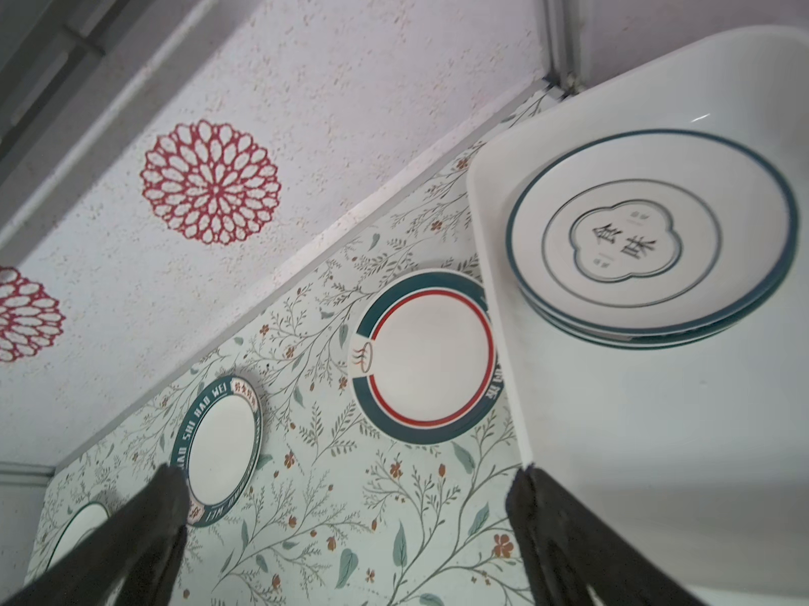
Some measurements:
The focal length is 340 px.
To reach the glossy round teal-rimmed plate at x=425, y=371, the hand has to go right.
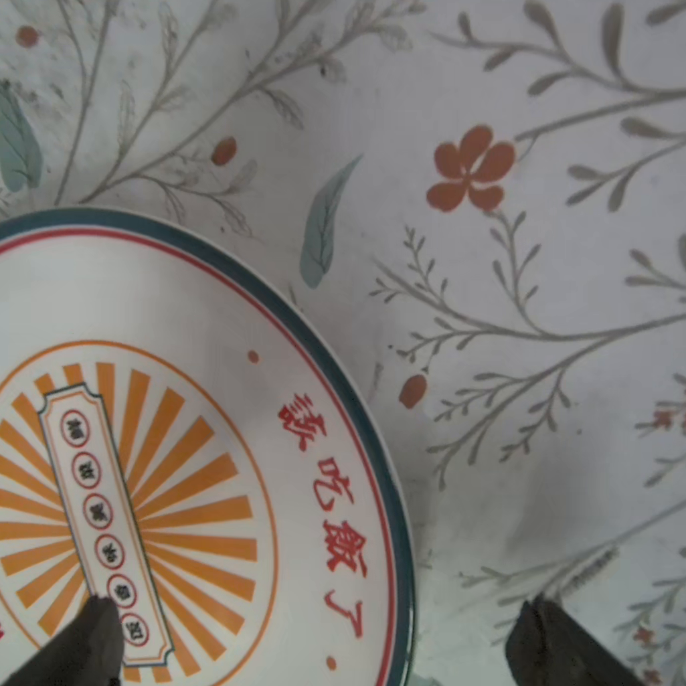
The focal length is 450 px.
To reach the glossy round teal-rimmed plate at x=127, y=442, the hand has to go left.
